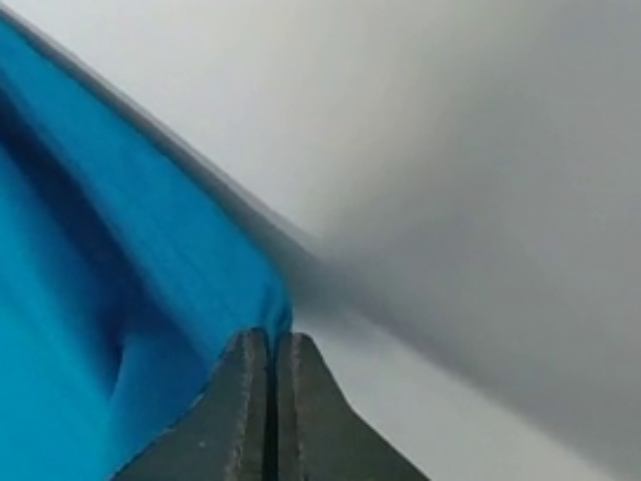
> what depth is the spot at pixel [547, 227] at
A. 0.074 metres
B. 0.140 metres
B. 0.140 metres
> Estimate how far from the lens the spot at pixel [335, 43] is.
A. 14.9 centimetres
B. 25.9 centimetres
A. 14.9 centimetres
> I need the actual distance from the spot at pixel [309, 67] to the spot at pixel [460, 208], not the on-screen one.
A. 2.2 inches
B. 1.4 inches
B. 1.4 inches
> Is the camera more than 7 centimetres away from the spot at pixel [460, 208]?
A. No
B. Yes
B. Yes
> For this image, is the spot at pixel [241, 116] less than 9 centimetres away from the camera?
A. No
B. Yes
A. No
